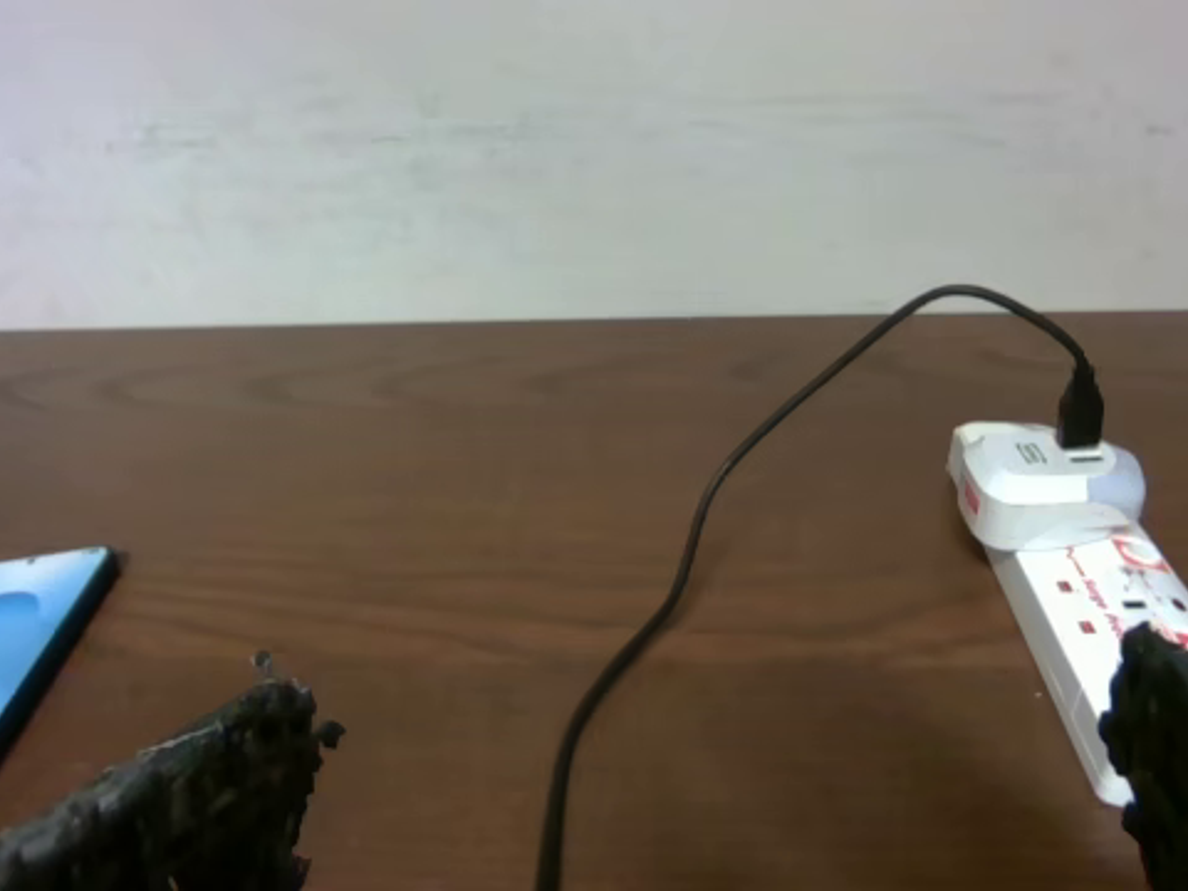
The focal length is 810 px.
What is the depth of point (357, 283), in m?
0.616
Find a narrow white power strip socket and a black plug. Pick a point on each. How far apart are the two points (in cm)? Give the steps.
Narrow white power strip socket: at (1048, 498), depth ≈ 32.1 cm
Black plug: at (1080, 412), depth ≈ 32.7 cm
Difference in the image plane ≈ 3.8 cm
Depth difference = 32.7 − 32.1 = 0.6 cm
Distance = √(difference in the image plane² + depth difference²) = √(3.8² + 0.6²) = 3.8 cm
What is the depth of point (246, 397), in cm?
53.2
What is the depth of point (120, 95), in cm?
55.3
